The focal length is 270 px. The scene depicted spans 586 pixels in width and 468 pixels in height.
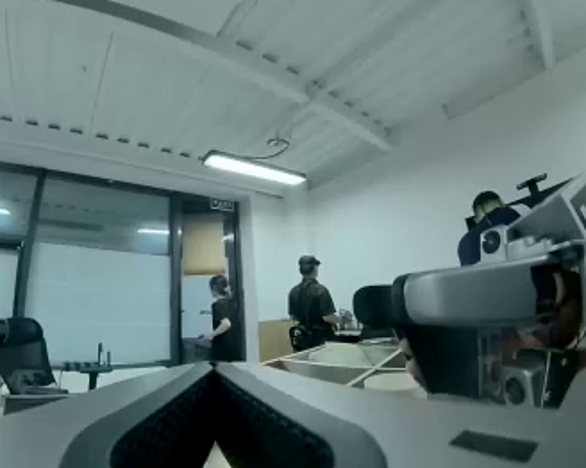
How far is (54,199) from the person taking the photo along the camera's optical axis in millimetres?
2206

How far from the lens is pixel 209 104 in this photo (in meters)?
2.291

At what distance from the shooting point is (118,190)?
110.06 inches

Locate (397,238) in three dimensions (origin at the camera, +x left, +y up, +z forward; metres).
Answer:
(-1.248, -0.055, 3.271)

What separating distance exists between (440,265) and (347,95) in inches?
78.91

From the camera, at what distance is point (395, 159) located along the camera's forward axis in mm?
3303

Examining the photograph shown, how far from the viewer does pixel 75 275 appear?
7.339 feet

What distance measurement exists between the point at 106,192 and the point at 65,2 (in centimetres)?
225.0

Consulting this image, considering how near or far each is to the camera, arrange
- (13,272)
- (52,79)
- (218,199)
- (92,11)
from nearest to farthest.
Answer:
(92,11) < (52,79) < (13,272) < (218,199)

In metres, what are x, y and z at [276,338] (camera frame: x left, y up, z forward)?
(0.194, -1.446, 3.633)

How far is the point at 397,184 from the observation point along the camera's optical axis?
3291 millimetres

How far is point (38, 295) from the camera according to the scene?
1.902 meters

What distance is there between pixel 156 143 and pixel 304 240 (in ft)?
8.361

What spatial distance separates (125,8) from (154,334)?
3123 mm

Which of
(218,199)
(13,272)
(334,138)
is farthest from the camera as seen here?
(218,199)

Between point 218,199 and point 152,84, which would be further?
point 218,199

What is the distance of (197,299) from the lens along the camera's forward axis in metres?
3.326

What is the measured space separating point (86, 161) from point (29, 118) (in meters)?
0.784

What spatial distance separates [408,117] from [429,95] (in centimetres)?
39.8

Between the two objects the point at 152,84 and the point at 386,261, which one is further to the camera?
the point at 386,261

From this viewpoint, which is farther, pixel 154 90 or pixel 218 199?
pixel 218 199

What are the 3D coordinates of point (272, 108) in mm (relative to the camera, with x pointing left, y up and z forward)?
(162, 1244, 2531)

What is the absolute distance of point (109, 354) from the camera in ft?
7.268
